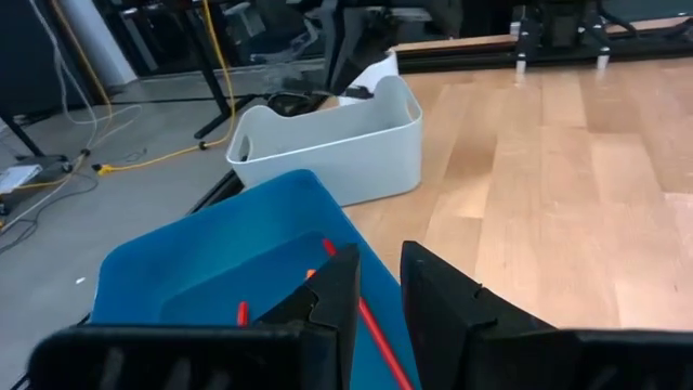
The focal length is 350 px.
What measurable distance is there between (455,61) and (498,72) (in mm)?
75

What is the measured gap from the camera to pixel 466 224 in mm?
319

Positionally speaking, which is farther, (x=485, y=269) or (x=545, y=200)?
(x=545, y=200)

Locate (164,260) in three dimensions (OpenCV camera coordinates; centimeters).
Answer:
(-16.7, 5.6, 31.3)

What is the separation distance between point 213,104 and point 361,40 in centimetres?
328.1

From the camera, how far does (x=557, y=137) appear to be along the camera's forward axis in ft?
1.294

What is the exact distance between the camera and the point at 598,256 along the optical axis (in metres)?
0.265

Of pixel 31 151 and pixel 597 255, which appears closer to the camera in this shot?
pixel 597 255

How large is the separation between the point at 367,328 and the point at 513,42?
0.564 meters

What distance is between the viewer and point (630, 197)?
0.994ft

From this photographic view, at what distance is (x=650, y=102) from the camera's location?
0.409 m

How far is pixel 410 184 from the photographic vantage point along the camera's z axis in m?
0.364

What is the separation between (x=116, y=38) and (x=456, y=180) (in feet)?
15.516

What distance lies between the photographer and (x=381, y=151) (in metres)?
0.329

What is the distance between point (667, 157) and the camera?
0.331m

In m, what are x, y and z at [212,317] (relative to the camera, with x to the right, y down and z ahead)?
(-0.115, 0.100, 0.294)

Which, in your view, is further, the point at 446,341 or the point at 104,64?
the point at 104,64

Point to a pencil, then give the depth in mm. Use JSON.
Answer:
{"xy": [378, 336], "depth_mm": 245}
